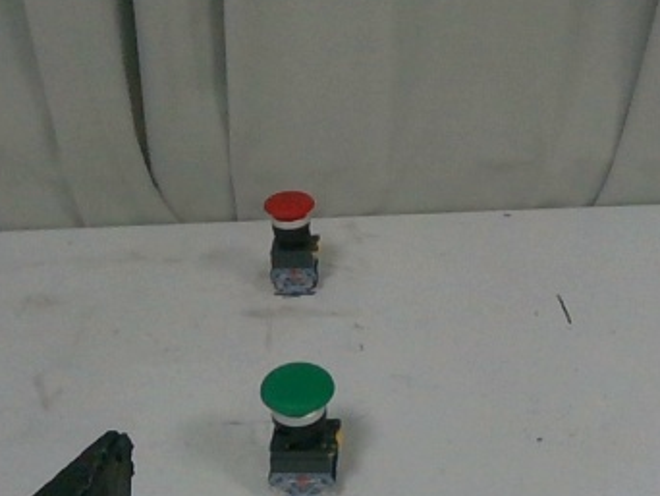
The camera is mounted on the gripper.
Q1. From the camera, how far is the spot at pixel (22,145), in meters?
A1. Approximately 0.667 metres.

Q2. How far away from the viewer does the spot at pixel (556,166) sit, in meters?
A2. Approximately 0.687 metres.

Q3. How far does the spot at pixel (508,286) sit from the spot at pixel (242,147), in meters?
A3. Approximately 0.255 metres.

Q4. What's the straight distance from the spot at pixel (222,176) over to the spot at pixel (556,166), in meters?
A4. Approximately 0.300 metres.

Q5. depth from camera for the spot at pixel (242,263)
[meters]
A5. Approximately 0.659 metres.

Q6. What's the z-distance of the spot at pixel (508,286) from the camera, in meters?
A6. Approximately 0.610 metres.

Q7. Distance of the spot at pixel (222,176) from the lens, in meters?
A7. Approximately 0.691 metres.

